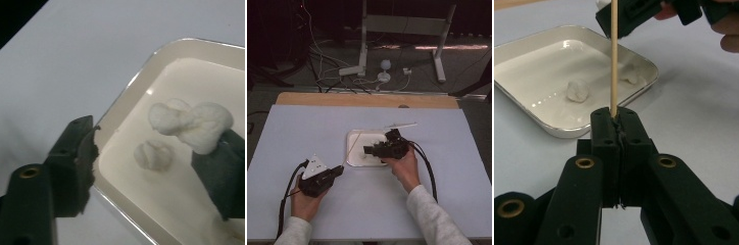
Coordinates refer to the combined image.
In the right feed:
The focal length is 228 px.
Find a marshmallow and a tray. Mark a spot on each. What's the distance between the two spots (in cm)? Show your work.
Marshmallow: at (578, 90), depth ≈ 23.0 cm
Tray: at (527, 48), depth ≈ 27.4 cm
Gap in the image plane ≈ 8.5 cm
Depth gap = 27.4 - 23.0 = 4.4 cm
Distance = sqrt(gap in the image plane^2 + depth gap^2) = sqrt(8.5^2 + 4.4^2) = 9.6 cm
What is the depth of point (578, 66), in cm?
26.9
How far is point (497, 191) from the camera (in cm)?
15.7
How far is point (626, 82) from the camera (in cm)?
25.3
